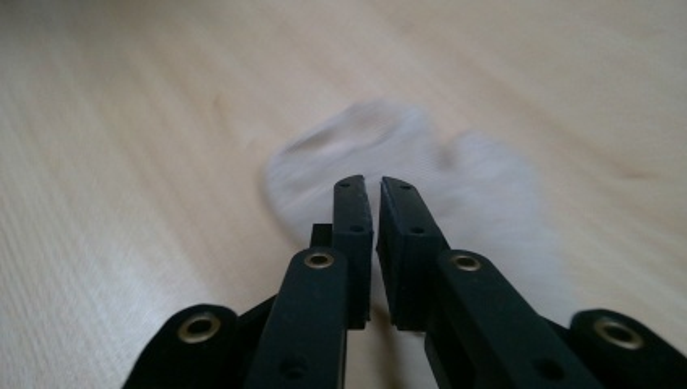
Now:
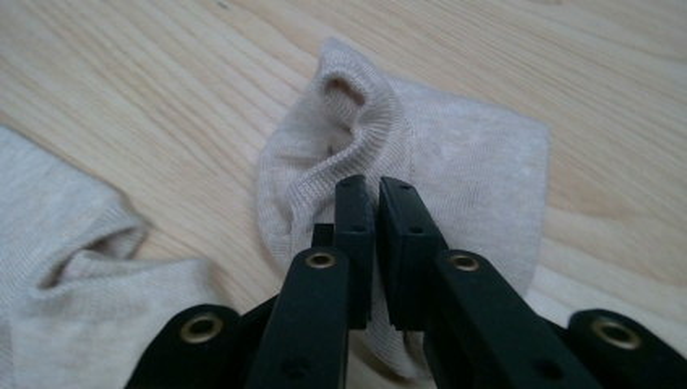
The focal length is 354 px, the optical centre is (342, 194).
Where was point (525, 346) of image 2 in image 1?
on the gripper
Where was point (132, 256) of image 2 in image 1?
hidden
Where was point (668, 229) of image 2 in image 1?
out of view
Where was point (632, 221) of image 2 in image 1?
out of view
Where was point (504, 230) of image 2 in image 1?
[664, 261]
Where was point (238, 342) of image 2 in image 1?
on the gripper
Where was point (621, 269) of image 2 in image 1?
out of view
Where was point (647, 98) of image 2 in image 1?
out of view
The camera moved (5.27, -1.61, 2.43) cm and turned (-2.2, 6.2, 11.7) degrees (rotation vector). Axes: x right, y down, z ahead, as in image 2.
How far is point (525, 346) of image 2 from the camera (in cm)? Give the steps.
Same point in image 1: it moves with the camera, so can't triangulate
Depth by eye: about 5.0 cm
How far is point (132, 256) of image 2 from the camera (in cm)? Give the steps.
Same point in image 1: hidden, so can't triangulate
Depth by eye: about 10.7 cm
